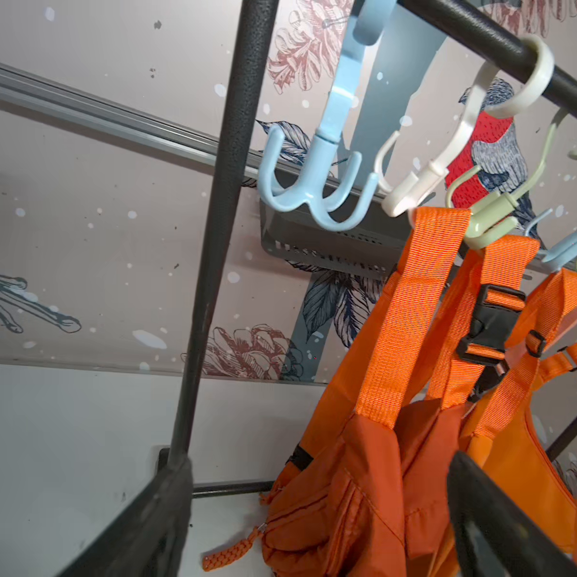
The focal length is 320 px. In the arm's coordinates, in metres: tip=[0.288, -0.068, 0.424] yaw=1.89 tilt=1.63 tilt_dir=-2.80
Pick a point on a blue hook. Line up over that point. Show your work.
Blue hook: at (366, 25)
Going straight down, the gripper lands: below the picture
Offset right in the picture: about -0.018 m
Offset up in the picture: about 0.149 m
Picture right, in the arm's axes = (cos(yaw), sin(yaw)) = (cos(1.89), sin(1.89)) = (-0.314, 0.949)
Picture up, in the arm's axes = (-sin(yaw), cos(yaw)) = (-0.949, -0.314)
Move = offset right * picture right + offset up * picture up = -0.018 * (-0.314, 0.949) + 0.149 * (-0.949, -0.314) = (-0.136, -0.064) m
New position = tip + move = (0.288, -0.068) + (-0.136, -0.064) = (0.152, -0.132) m
Length of the move = sqrt((-0.136)^2 + (-0.064)^2) = 0.150 m
Lined up to begin with (within 0.02 m)? 0.150 >= 0.02, so no
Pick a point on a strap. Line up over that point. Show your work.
Strap: at (440, 229)
Going straight down, the gripper lands: below the picture
Offset right in the picture: about 0.076 m
Offset up in the picture: about 0.163 m
Picture right, in the arm's axes = (cos(yaw), sin(yaw)) = (cos(1.89), sin(1.89)) = (-0.314, 0.949)
Picture up, in the arm's axes = (-sin(yaw), cos(yaw)) = (-0.949, -0.314)
Move = offset right * picture right + offset up * picture up = 0.076 * (-0.314, 0.949) + 0.163 * (-0.949, -0.314) = (-0.179, 0.021) m
New position = tip + move = (0.288, -0.068) + (-0.179, 0.021) = (0.109, -0.047) m
Length of the move = sqrt((-0.179)^2 + 0.021^2) = 0.180 m
Lined up to begin with (within 0.02 m)? 0.180 >= 0.02, so no
